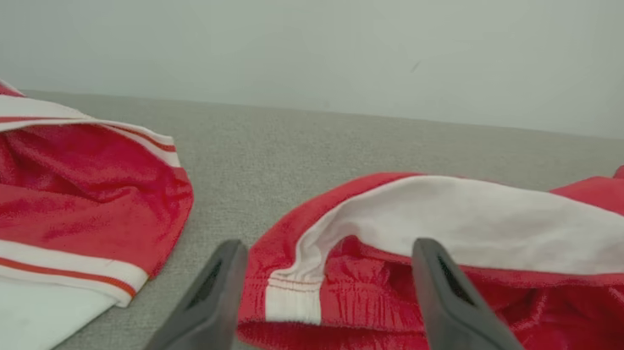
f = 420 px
1. Can you tell me which is farther away, the spot at (452, 105) or the spot at (307, 133)?
A. the spot at (307, 133) B. the spot at (452, 105)
B
2. How far away does the spot at (390, 184) sit from the point where this was shot?
A. 7.8cm B. 15.6cm C. 3.9cm
B
3. Does the spot at (85, 57) fall at a range of less than 100cm from the camera?
A. No B. Yes
B
4. How far away does the spot at (518, 267) sit from the point where this was shot?
A. 16.1cm B. 32.8cm C. 66.9cm D. 136.5cm
A
5. Give the 3D distance separating the spot at (390, 184) and the spot at (576, 309).
A. 6.5cm B. 20.4cm C. 36.0cm D. 11.5cm
D
6. Is the spot at (576, 309) farther from the camera than the spot at (433, 210), or is it the other way around?
A. the spot at (433, 210) B. the spot at (576, 309)
B
7. Determine the distance from the spot at (518, 267) to the spot at (433, 210).
A. 7.2cm B. 4.3cm C. 20.3cm D. 12.1cm
B
